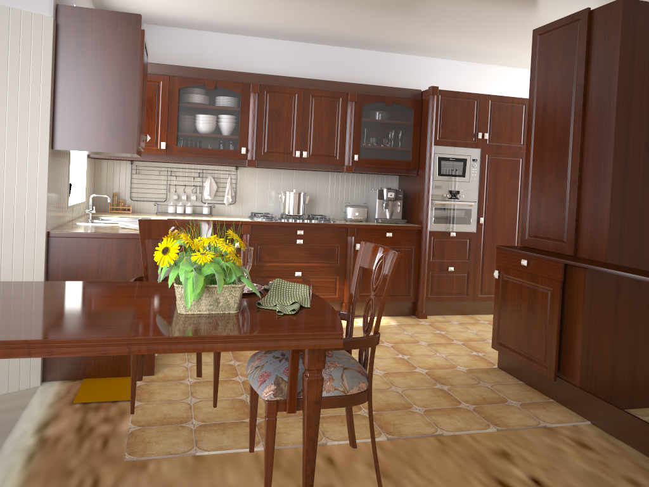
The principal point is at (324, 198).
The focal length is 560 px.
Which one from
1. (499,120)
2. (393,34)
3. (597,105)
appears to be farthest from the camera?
(499,120)

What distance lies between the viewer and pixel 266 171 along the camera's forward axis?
5.17 m

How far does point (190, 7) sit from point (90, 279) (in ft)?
7.51

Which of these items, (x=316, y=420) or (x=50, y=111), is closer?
(x=316, y=420)

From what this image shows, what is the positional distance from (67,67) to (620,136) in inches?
117

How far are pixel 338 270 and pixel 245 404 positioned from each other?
2.05 metres

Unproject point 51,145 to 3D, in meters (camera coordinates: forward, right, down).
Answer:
(3.03, -1.47, -0.29)

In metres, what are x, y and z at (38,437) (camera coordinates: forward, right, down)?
(2.41, -1.23, 1.03)

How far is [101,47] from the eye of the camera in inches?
121

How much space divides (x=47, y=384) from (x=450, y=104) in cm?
377

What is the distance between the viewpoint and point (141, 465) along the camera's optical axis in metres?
2.22

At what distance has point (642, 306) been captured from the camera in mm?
3034

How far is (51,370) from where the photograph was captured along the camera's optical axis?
120 inches

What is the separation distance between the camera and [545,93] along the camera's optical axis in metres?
3.47

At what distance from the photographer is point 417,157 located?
5062mm

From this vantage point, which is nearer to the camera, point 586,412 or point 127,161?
point 586,412

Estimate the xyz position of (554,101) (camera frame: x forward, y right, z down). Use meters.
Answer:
(3.38, 1.39, -0.59)

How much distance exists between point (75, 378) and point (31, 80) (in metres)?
1.61

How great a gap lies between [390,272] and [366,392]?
38cm

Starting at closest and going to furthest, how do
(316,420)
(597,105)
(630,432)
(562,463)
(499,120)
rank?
(316,420)
(562,463)
(630,432)
(597,105)
(499,120)

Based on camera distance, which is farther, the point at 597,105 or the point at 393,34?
the point at 393,34

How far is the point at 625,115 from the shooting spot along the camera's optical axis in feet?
9.70

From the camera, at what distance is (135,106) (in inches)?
123
